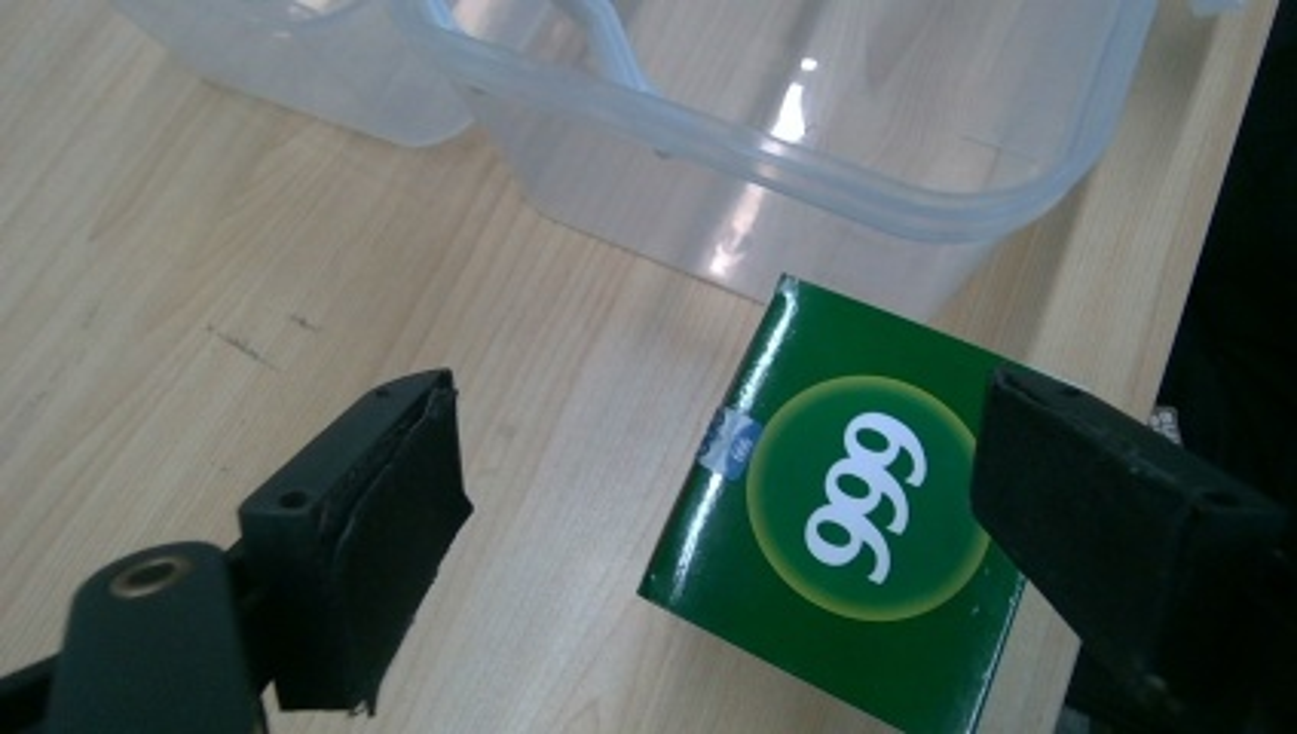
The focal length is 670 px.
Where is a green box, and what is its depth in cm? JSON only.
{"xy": [830, 561], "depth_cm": 14.4}
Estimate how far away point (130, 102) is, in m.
0.304
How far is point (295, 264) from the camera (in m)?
0.269
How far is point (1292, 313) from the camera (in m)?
0.265
